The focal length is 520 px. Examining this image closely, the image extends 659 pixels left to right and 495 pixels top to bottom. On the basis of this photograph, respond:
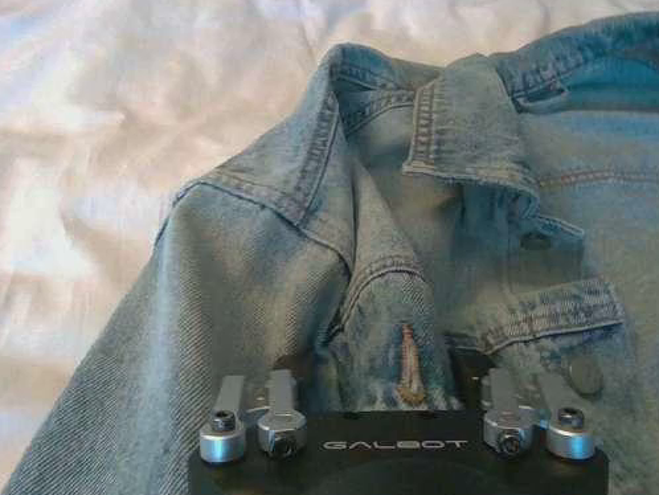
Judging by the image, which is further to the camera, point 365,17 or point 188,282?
point 365,17

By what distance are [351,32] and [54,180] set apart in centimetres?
34.7

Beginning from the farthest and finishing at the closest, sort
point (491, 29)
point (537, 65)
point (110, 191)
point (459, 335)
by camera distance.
point (491, 29), point (537, 65), point (110, 191), point (459, 335)

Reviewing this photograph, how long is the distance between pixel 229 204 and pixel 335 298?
0.057 metres

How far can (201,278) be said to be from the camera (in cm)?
19.2

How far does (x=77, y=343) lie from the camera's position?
0.228 meters

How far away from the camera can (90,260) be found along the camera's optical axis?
26.3 centimetres

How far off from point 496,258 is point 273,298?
0.453 feet

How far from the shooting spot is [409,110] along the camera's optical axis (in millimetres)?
304

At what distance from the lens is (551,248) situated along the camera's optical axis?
0.286 metres

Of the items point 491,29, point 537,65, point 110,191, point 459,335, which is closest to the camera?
point 459,335

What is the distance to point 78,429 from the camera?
0.177 metres

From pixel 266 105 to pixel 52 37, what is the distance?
0.182 meters

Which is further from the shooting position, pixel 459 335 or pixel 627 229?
pixel 627 229

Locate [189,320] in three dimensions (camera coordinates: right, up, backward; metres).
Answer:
(-0.049, -0.026, -0.187)

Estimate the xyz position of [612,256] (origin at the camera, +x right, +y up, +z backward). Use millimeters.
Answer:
(161, -5, -289)

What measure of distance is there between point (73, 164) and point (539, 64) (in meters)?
0.343

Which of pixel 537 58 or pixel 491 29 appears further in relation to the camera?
pixel 491 29

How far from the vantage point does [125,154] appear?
13.20 inches

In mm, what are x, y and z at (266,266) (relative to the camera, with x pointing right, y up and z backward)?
(-24, -7, -206)

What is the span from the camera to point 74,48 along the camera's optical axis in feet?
1.383

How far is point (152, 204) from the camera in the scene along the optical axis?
0.969ft

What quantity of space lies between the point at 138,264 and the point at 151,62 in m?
0.238
